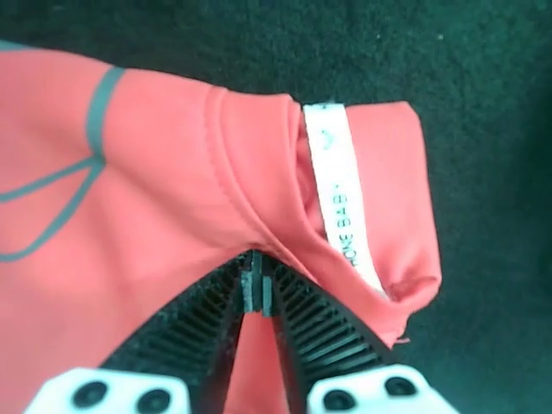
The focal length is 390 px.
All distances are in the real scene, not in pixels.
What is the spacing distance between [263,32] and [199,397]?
0.10 meters

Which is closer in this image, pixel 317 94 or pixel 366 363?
pixel 366 363

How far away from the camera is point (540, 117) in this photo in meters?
0.13

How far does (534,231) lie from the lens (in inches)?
5.53

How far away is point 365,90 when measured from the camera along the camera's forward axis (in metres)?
0.13

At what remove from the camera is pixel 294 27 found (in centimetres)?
12.4

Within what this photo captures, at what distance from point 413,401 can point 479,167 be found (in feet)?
0.30

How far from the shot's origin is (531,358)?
15.3 centimetres

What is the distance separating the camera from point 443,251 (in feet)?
0.47

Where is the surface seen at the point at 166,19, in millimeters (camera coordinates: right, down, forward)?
(-37, -59, 123)

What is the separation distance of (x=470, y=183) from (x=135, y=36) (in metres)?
0.12

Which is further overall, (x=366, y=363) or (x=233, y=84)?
(x=233, y=84)

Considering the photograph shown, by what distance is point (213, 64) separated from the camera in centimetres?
12.7

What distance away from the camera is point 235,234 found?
0.421 ft

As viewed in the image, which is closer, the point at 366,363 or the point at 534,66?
the point at 366,363

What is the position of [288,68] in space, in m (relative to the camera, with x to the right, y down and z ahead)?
(0.001, -0.045, 0.127)

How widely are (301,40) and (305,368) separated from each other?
0.318 feet
